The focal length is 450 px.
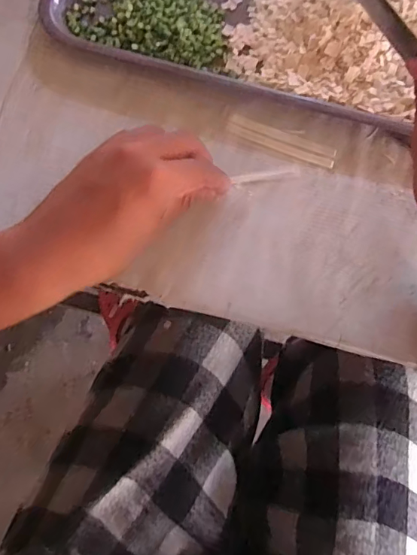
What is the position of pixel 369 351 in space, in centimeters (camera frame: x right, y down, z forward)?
(11.9, 4.9, 33.6)

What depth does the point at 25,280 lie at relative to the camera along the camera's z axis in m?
0.29

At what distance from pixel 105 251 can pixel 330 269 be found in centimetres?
16.7

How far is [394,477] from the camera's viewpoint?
43.5 centimetres

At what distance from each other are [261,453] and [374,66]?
0.39m

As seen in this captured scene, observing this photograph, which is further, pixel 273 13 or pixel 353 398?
pixel 353 398

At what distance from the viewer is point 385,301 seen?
1.122 ft

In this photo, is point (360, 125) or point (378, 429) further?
point (378, 429)

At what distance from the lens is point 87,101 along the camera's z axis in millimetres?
386

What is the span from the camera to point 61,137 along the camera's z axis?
38.3cm

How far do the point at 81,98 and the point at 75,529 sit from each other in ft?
1.23

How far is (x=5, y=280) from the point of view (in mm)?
296

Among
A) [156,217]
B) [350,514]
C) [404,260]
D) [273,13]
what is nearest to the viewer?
[156,217]

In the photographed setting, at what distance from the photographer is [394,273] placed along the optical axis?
1.131 feet

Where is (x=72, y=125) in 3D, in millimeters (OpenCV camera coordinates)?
(-117, -136, 385)

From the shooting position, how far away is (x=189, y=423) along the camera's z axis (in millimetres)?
463

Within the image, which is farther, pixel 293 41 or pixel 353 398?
pixel 353 398

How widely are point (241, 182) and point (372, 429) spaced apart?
10.32 inches

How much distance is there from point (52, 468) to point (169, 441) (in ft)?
0.41

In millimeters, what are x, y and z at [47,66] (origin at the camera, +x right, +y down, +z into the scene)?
(-144, -194, 391)

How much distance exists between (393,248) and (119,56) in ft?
0.95

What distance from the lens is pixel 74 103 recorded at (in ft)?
1.27

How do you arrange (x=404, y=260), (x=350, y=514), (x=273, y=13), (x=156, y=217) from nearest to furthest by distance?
(x=156, y=217), (x=404, y=260), (x=273, y=13), (x=350, y=514)
